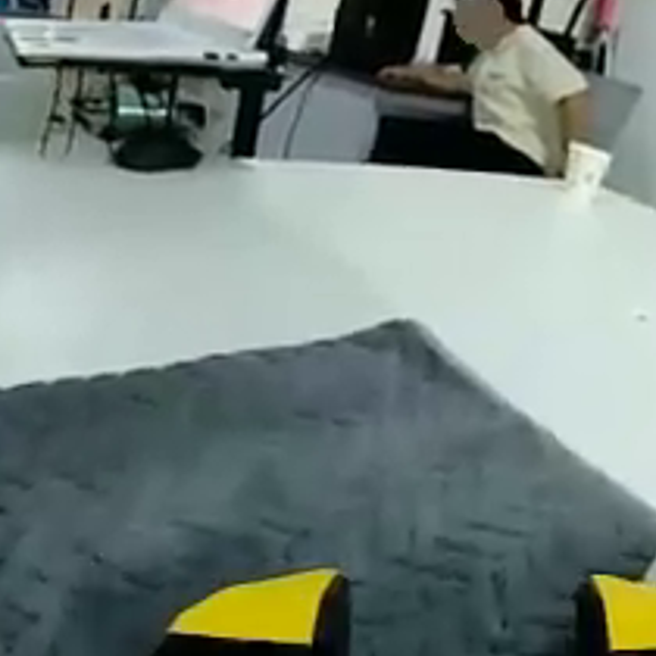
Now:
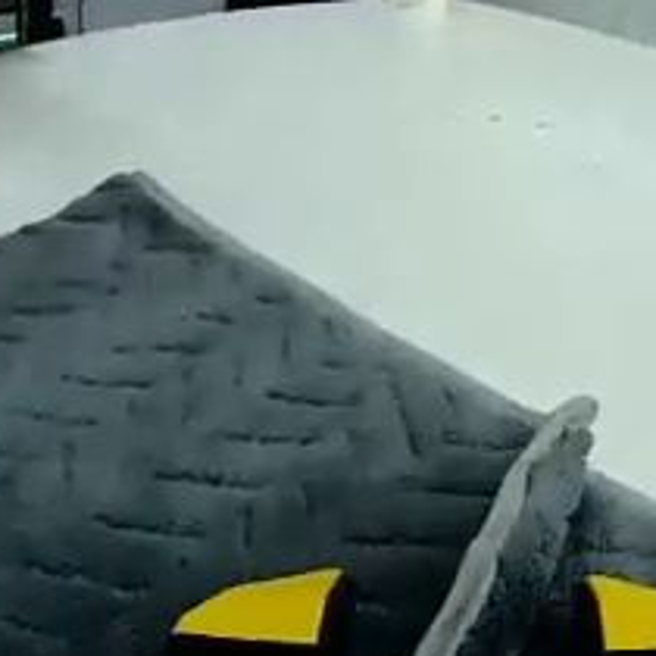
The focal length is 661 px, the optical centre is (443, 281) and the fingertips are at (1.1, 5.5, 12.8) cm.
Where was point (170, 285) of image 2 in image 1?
[446, 408]
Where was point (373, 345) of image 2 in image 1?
[571, 467]
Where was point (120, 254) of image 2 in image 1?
[404, 380]
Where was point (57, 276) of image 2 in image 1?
[350, 386]
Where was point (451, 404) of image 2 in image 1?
[624, 508]
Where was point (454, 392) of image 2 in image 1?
[620, 503]
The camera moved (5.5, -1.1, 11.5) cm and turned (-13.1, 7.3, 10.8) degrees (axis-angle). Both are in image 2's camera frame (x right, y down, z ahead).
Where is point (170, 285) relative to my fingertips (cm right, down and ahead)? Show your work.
In image 1: (446, 408)
Lens distortion: too large to triangulate
Depth ≈ 20.4 cm
Right of the camera ≈ -9.0 cm
Down from the camera ≈ 0.1 cm
From the fingertips = (right, down, depth) - fingertips = (-9.0, 0.1, 20.4) - (1.1, 5.5, 12.8) = (-10.1, -5.4, 7.6) cm
Would the fingertips close on that exact spot? no
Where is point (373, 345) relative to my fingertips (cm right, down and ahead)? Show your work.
In image 1: (571, 467)
Lens distortion: too large to triangulate
Depth ≈ 19.5 cm
Right of the camera = (x - centre x) * depth / focal length = (373 - 443) * 19.5 / 661 = -2.1 cm
Down from the camera = (y - centre y) * depth / focal length = (345 - 281) * 19.5 / 661 = 1.9 cm
From the fingertips = (right, down, depth) - fingertips = (-2.1, 1.9, 19.5) - (1.1, 5.5, 12.8) = (-3.2, -3.6, 6.7) cm
Would the fingertips close on that exact spot? no
